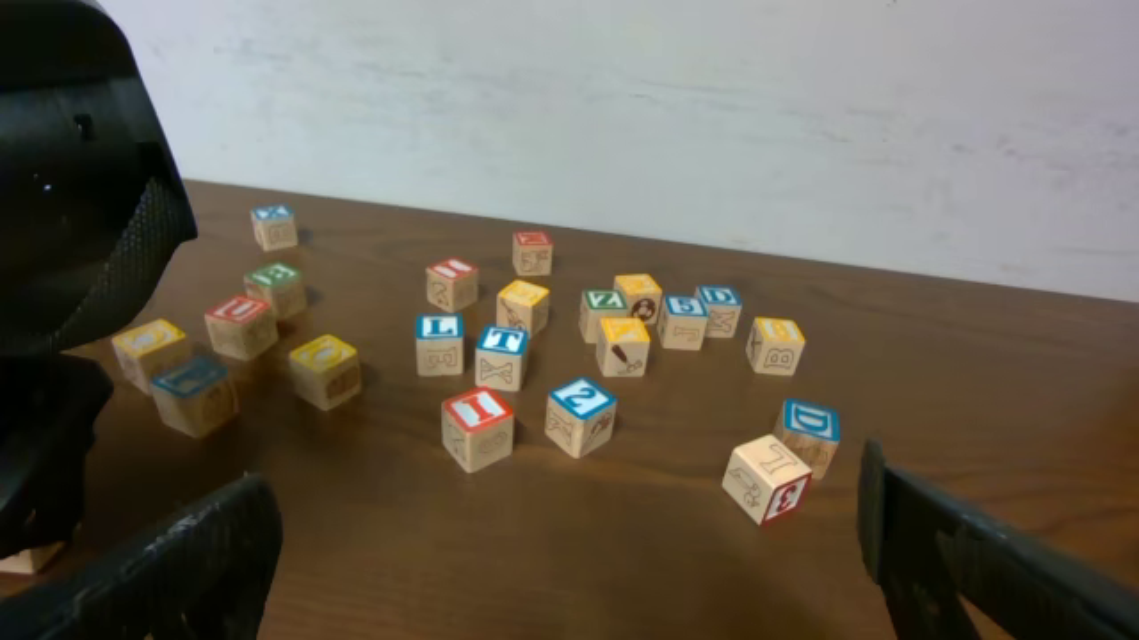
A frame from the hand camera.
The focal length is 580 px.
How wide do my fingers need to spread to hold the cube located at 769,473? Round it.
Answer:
4 cm
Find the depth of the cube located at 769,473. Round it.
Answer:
30 cm
